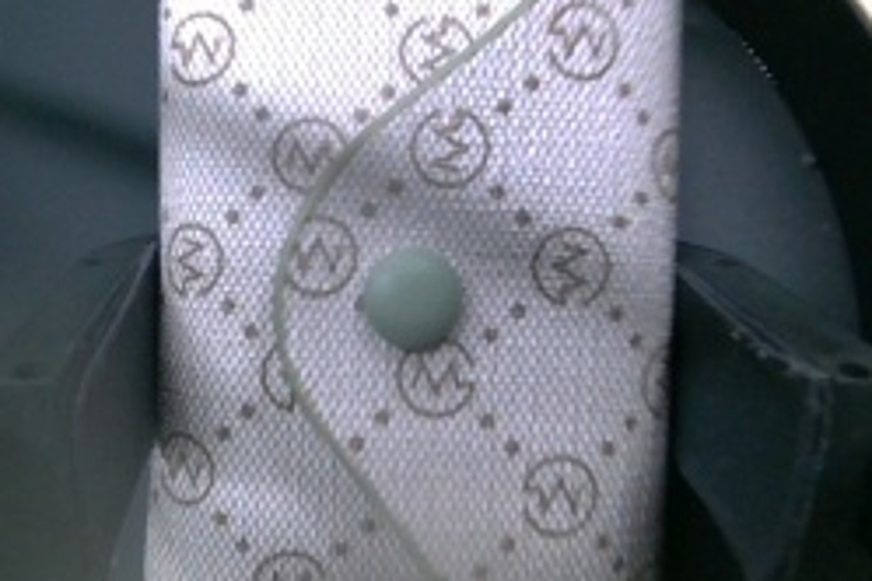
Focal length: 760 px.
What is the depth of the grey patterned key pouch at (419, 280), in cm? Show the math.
Actual size ≈ 5.0 cm
Edge pixels: (163, 272), (671, 288)
Size in the image = √((671 - 163)² + (288 - 272)²) = 508 px
Distance = focal length × actual size / size in the image = 760 × 5.0 / 508 = 7.5 cm
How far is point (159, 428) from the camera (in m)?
0.080
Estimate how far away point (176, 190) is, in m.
0.076
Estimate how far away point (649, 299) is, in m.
0.072
